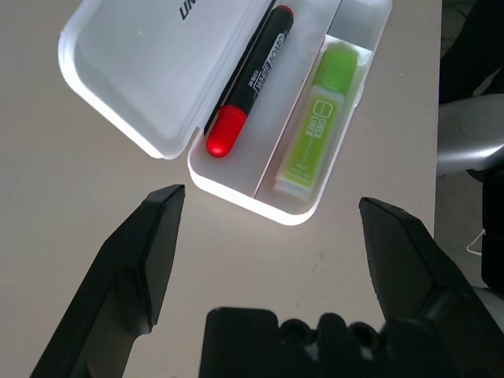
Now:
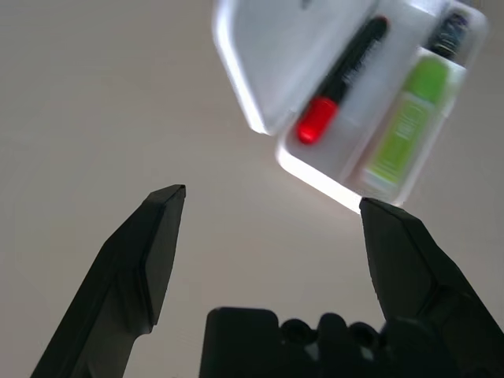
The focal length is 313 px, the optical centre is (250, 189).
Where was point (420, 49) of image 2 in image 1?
[326, 37]
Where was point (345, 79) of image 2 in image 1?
[252, 84]
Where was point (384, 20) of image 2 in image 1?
[288, 10]
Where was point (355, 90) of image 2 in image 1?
[265, 91]
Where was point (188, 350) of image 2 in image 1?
out of view
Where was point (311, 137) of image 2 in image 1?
[221, 150]
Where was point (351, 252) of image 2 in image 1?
[275, 262]
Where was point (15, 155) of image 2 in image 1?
out of view
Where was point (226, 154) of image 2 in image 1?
[138, 180]
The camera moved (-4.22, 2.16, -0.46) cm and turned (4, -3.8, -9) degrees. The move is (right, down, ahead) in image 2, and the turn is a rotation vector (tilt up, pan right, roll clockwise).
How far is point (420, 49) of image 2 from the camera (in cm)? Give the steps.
In image 1: (326, 37)
Lens distortion: small
Corrected for the turn = (326, 37) rotated by (-4, 3.8, 9) degrees = (367, 75)
Disparity in x = 367 - 420 = -53 px
Pixels from centre = 367 - 250 = 117 px
Depth = (focal length × move right - pixels from centre × move ahead) / disparity = (313 × (-4.22) - 117 × (-0.46)) / (-53) = (-1320.86 - (-53.82)) / (-53) = -1267.04 / (-53) = 23.9 cm
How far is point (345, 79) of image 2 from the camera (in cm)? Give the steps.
In image 1: (252, 84)
Lens distortion: small
Corrected for the turn = (252, 84) rotated by (-4, 3.8, 9) degrees = (287, 111)
Disparity in x = 287 - 345 = -58 px
Pixels from centre = 287 - 250 = 37 px
Depth = (focal length × move right - pixels from centre × move ahead) / disparity = (313 × (-4.22) - 37 × (-0.46)) / (-58) = (-1320.86 - (-17.02)) / (-58) = -1303.84 / (-58) = 22.5 cm
